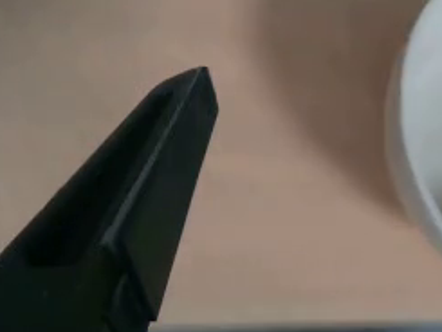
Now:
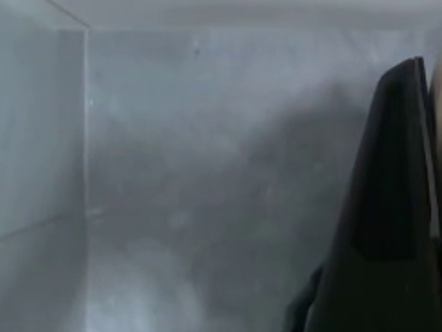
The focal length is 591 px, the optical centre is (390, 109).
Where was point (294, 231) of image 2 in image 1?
out of view
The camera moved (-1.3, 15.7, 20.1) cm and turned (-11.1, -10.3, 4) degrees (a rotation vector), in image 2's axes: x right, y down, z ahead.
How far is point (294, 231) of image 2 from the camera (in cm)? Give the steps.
Match in image 1: out of view, so can't triangulate
Depth by eye: about 81.3 cm
